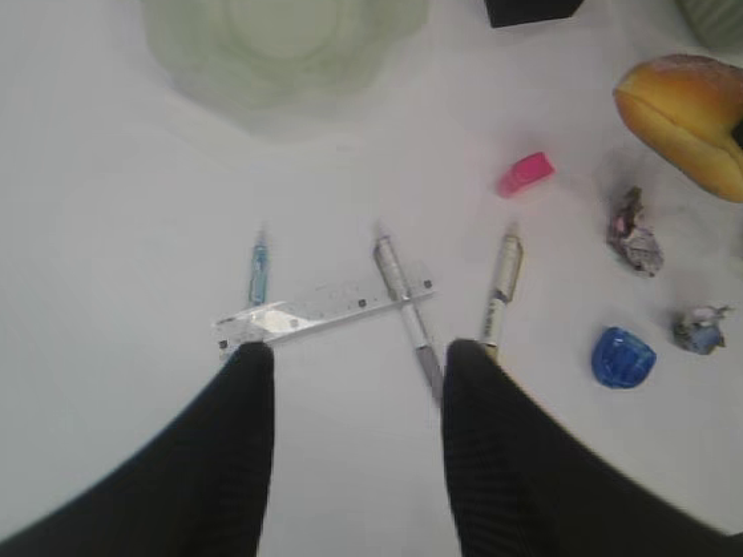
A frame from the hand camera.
Operator: If the pink sharpener and the blue pen at (259, 251) were both pushed rightward across the camera's view, which of the pink sharpener or the blue pen at (259, 251) would be in the lead?
Robot: the pink sharpener
Operator: If the gripper shifted slightly left, as seen from its camera, would its distance to the pink sharpener become larger or smaller?
Robot: larger
Operator: To push the blue pen at (259, 251) off the nearer of the photo's left and right edges, which side of it do I poke, left or right?
Robot: right
